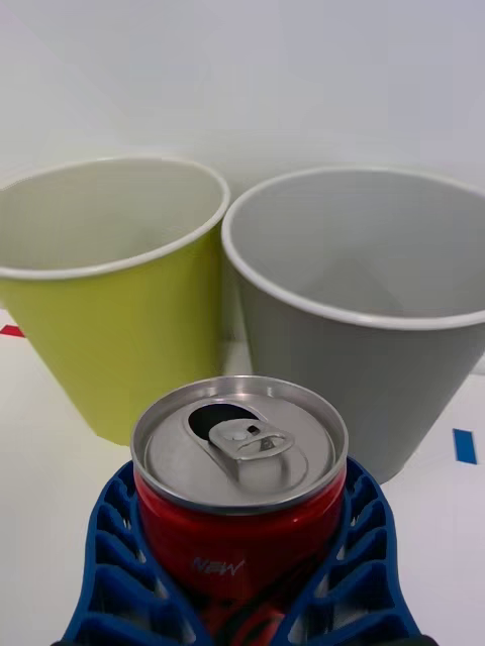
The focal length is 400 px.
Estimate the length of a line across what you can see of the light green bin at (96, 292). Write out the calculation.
Actual size ≈ 27.9 cm
Edge pixels: (115, 158), (115, 442)
Apparent size = 442 - 158 = 284 px
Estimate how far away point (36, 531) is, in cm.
34.7
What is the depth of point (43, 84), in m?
0.343
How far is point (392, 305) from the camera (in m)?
0.380
